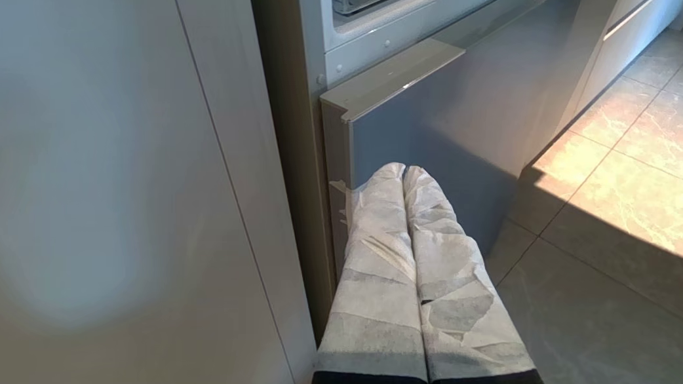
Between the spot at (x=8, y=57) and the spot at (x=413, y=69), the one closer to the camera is the spot at (x=8, y=57).
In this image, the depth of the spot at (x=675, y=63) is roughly 2079 mm.
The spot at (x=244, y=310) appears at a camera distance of 617 mm.
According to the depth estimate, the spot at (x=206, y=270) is 514 mm from the camera.
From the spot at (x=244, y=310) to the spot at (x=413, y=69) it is 400 mm.
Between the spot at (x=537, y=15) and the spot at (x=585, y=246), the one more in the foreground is the spot at (x=537, y=15).
